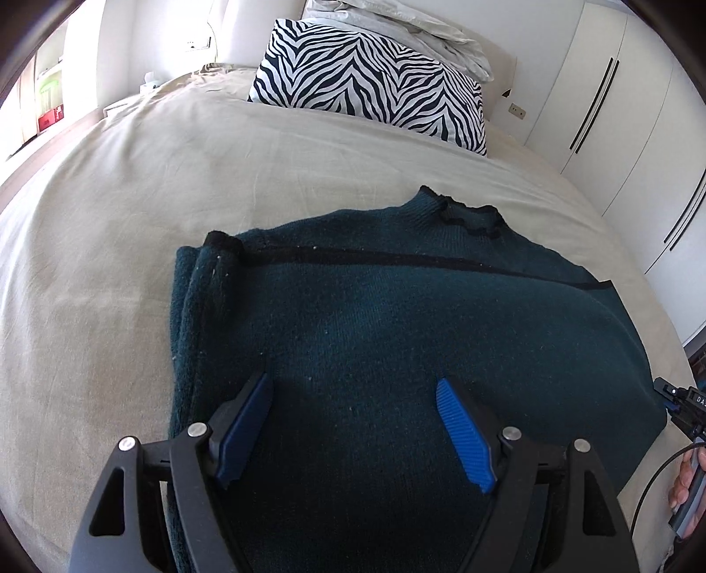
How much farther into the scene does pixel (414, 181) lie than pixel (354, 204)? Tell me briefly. The range offset of pixel (414, 181) beyond pixel (354, 204) is 6.2 cm.
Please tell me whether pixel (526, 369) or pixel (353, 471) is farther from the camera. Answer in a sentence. Of pixel (526, 369) and pixel (353, 471), the one with the larger depth is pixel (526, 369).
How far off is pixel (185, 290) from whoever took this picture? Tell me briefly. The distance from the camera to pixel (185, 290) is 12.1 cm.
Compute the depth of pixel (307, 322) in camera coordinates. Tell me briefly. The depth at pixel (307, 322) is 13.2 cm.
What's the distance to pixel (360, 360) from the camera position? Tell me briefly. In camera coordinates, pixel (360, 360) has a depth of 12.4 cm.
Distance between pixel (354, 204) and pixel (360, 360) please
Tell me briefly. Pixel (354, 204) and pixel (360, 360) are 14.9 cm apart.
